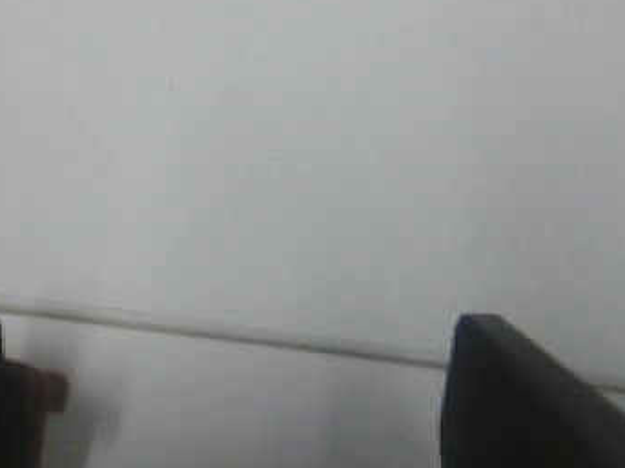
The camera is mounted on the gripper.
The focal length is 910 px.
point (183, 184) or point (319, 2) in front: point (183, 184)
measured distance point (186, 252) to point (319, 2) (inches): 2.9
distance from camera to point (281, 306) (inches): 5.8
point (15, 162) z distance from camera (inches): 6.1
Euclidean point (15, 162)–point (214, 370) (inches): 2.0
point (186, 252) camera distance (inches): 5.9
